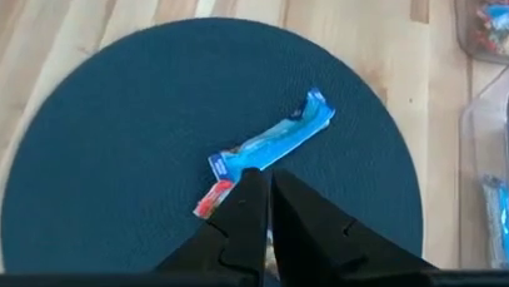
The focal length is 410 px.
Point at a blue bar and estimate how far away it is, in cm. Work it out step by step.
Pixel: (273, 143)
Edge pixels: (215, 177), (327, 103)
Span in pixels = sqrt((327 - 215)^2 + (177 - 103)^2) = 134 px
Actual span: about 12.7 cm
Distance from the camera = focal length * actual span / span in pixels = 410 * 12.7 / 134 = 38.9 cm
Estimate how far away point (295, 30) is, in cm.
44.9
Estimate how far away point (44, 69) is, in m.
0.408
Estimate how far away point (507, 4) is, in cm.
45.6
